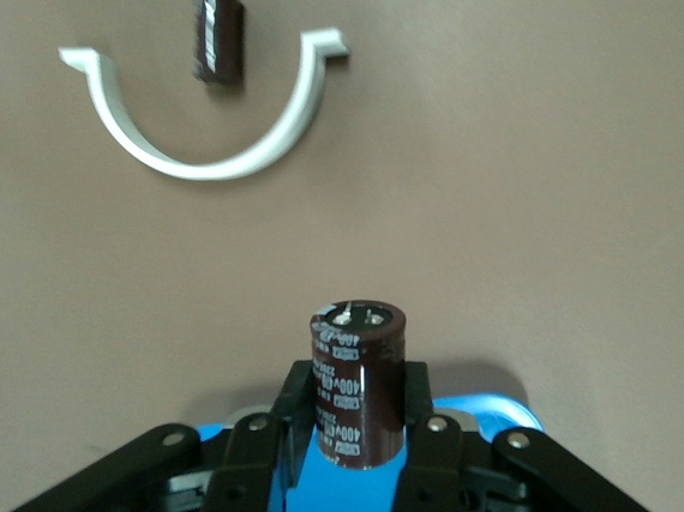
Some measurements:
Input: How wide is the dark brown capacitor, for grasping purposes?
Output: About 1.1 inches
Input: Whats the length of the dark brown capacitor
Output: About 2.0 inches
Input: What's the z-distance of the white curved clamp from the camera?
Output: About 12.4 inches
